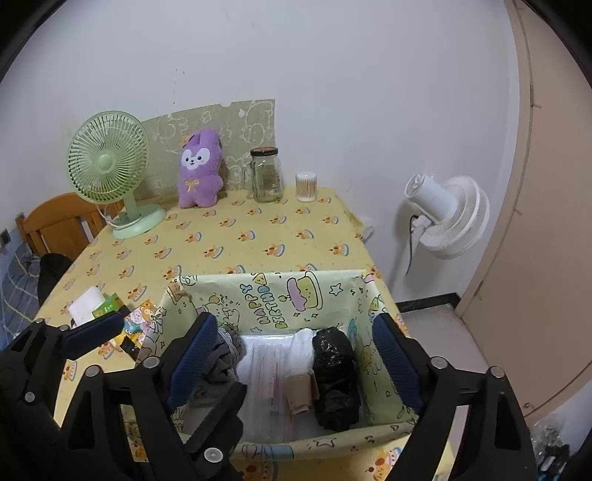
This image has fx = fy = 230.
<question>Of the point at [321, 73] and the point at [140, 147], which one is farther from the camera?</question>
<answer>From the camera's viewpoint, the farther of the point at [140, 147] and the point at [321, 73] is the point at [321, 73].</answer>
<question>Of the point at [285, 211] and the point at [434, 153], which one is farther from the camera?</question>
<answer>From the camera's viewpoint, the farther of the point at [434, 153] and the point at [285, 211] is the point at [434, 153].</answer>
<question>Of the point at [300, 261] and the point at [334, 414], which one is farther from the camera?</question>
<answer>From the camera's viewpoint, the farther of the point at [334, 414] and the point at [300, 261] is the point at [300, 261].</answer>
<question>If I'm looking through this camera, how far away is the point at [258, 264], in m?</question>
<answer>The point at [258, 264] lies at roughly 0.380 meters from the camera.</answer>
<question>Checking: how far is the point at [258, 264] from the point at [434, 153], in m?</question>
<answer>The real-world distance between the point at [258, 264] and the point at [434, 153] is approximately 0.722 meters.</answer>
<question>What's the length of the vector from the point at [334, 414] to the point at [285, 211], in m?</question>
<answer>Straight-line distance, the point at [334, 414] to the point at [285, 211]: 0.457 meters.</answer>
